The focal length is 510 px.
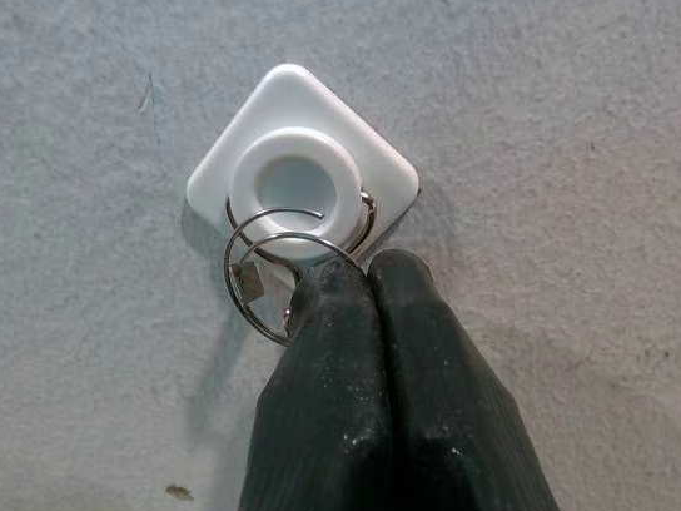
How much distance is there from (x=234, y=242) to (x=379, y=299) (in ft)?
0.13

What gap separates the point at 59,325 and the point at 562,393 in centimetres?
13.7

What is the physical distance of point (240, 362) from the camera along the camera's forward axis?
5.43 inches

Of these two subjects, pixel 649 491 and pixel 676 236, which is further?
pixel 649 491

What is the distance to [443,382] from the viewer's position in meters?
0.06

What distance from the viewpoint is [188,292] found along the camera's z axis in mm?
130

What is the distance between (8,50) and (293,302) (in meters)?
0.08

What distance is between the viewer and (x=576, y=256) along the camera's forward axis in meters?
0.12

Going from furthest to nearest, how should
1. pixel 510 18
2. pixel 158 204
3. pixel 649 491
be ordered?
pixel 649 491 → pixel 158 204 → pixel 510 18

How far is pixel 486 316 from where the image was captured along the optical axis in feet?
0.41

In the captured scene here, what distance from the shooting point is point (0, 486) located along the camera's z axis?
0.553 ft

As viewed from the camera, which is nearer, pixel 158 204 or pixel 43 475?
pixel 158 204

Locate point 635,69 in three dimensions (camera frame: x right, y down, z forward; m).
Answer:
(0.059, -0.037, 0.102)

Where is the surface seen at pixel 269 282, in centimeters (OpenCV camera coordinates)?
(-1.8, 0.7, 12.6)

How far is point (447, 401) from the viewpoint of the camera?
61 mm

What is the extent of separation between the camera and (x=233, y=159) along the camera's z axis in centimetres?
11.1

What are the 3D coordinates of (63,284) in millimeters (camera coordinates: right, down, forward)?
(-74, 8, 133)

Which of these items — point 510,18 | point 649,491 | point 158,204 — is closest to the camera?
point 510,18

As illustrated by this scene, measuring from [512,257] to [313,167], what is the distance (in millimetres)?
51

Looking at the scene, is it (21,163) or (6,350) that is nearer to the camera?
(21,163)

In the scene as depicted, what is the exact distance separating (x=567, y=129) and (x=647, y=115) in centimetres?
1.6

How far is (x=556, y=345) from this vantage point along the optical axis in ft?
0.41

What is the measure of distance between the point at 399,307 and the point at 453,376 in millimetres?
23
